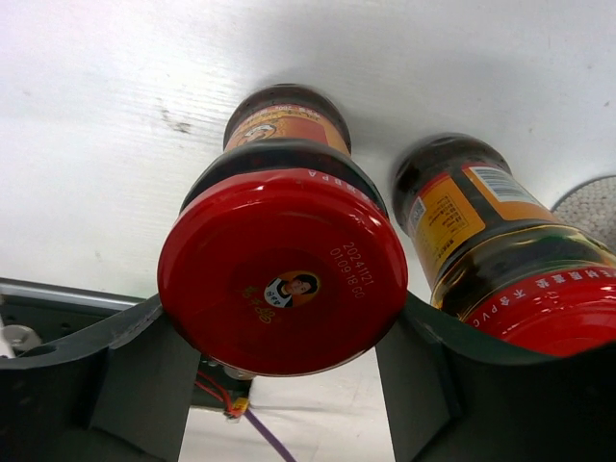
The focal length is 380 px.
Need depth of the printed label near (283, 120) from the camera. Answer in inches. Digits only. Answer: 5.6
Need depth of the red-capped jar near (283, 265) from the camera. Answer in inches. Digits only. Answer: 3.8
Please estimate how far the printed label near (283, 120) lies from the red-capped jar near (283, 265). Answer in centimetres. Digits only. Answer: 6.9
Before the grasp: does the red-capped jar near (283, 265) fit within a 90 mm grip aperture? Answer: Yep
